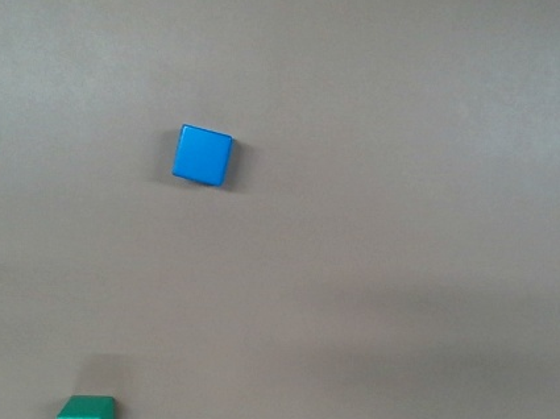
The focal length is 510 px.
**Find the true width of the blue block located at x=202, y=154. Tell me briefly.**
Just about 5.1 cm.

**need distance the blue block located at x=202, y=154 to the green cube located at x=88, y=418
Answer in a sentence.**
I get 30.7 cm.

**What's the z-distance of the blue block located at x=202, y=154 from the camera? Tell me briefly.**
Roughly 49.3 cm.

